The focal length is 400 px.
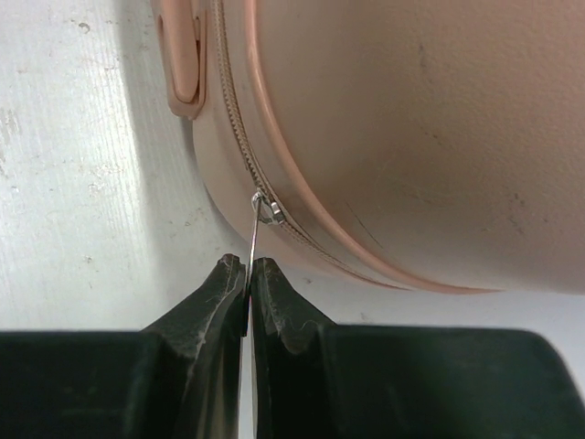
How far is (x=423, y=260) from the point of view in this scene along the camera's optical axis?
137 mm

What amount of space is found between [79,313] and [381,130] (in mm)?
182

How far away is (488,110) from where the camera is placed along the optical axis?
0.093m

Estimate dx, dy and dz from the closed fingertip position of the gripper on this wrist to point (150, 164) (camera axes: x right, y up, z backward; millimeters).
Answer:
(-67, 51, -80)

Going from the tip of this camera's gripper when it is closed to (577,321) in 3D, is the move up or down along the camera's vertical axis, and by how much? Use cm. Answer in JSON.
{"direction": "down", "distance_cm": 7.7}

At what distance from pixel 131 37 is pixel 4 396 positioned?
0.249 metres

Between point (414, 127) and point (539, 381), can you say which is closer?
point (539, 381)

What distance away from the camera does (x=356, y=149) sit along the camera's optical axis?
11.8 cm

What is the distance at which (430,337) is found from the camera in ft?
0.116

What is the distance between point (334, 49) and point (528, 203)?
62mm

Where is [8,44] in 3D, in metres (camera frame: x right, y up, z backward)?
(-0.154, 0.096, -0.200)

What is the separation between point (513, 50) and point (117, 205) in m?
0.197

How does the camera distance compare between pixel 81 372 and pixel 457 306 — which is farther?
pixel 457 306

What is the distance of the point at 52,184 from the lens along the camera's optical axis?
0.665ft

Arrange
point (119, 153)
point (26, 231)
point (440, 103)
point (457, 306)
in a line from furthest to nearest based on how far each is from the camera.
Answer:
point (457, 306)
point (119, 153)
point (26, 231)
point (440, 103)

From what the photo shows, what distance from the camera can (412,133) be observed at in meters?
0.105

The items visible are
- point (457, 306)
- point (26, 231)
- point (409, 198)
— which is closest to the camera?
point (409, 198)

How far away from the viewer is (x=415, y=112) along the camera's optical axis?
10.1 cm

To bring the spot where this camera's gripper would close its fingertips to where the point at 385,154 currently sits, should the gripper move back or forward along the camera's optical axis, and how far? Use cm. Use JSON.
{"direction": "back", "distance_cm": 3.6}

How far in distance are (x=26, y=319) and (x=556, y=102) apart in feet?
0.755

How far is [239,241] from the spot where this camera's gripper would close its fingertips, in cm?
10.1

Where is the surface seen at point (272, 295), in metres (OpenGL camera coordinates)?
(-0.005, -0.020, -0.104)

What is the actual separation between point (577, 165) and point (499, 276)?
4.6cm

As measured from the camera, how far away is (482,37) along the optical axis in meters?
0.087

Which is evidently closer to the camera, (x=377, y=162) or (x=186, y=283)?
(x=377, y=162)

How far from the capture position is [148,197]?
0.226 metres

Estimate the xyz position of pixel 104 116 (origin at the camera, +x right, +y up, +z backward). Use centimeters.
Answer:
(-10.8, 5.9, -21.9)
